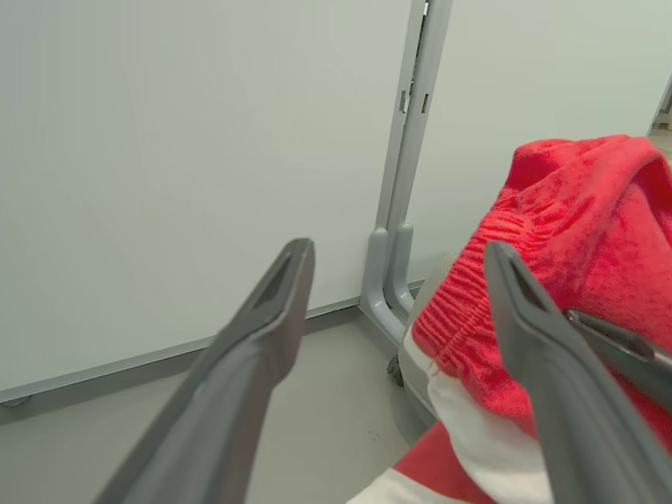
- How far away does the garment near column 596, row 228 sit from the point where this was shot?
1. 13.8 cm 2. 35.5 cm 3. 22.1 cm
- 1
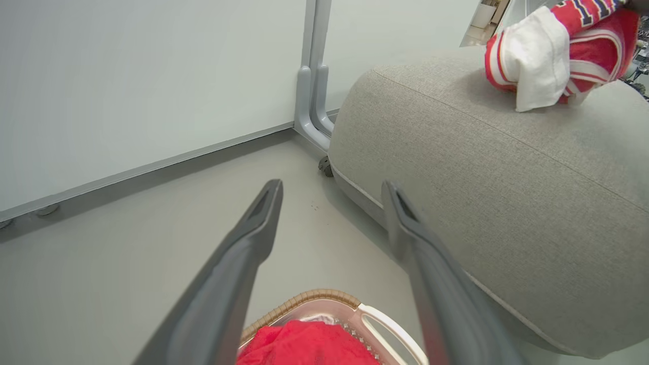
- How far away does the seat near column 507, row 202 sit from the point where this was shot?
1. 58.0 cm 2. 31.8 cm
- 2
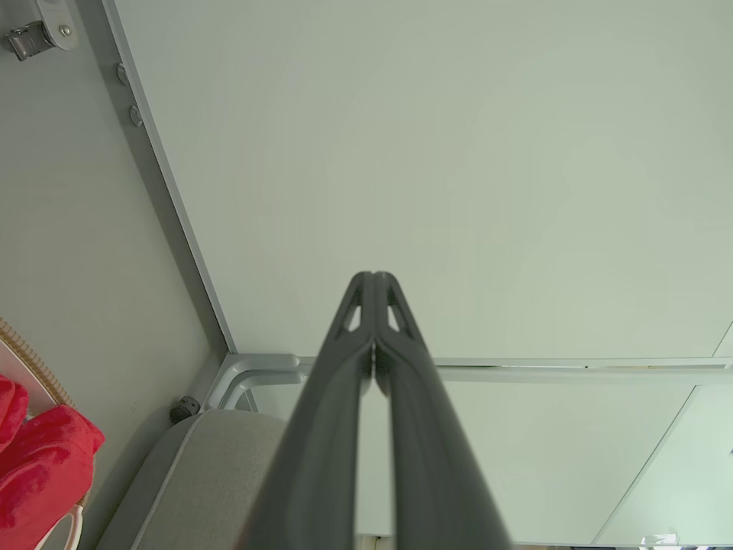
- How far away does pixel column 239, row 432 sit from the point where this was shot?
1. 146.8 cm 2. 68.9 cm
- 2
